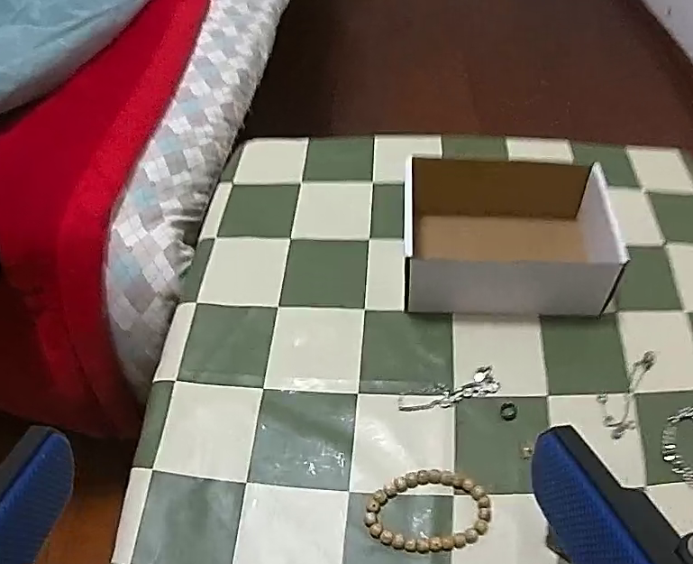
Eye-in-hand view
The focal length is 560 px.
farther from camera (the surface at (478, 354) vs the surface at (31, 147)):
The surface at (31, 147).
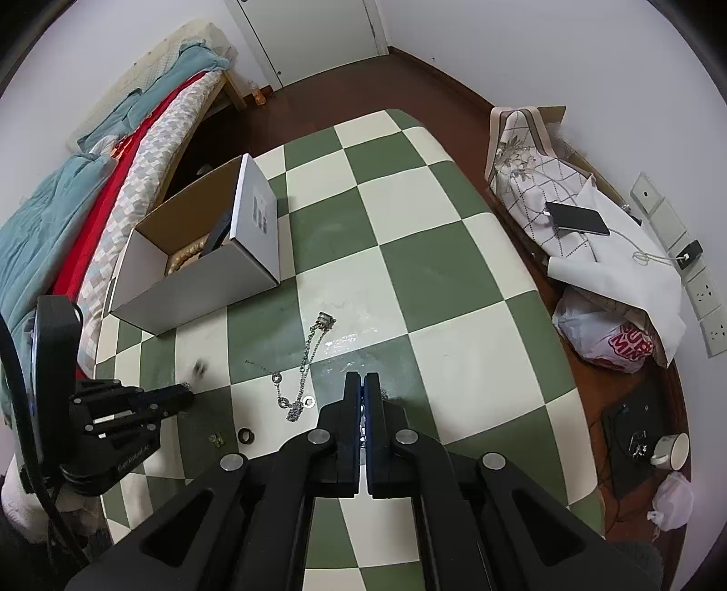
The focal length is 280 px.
farther from camera (the surface at (553, 277) vs the surface at (523, 101)):
The surface at (523, 101).
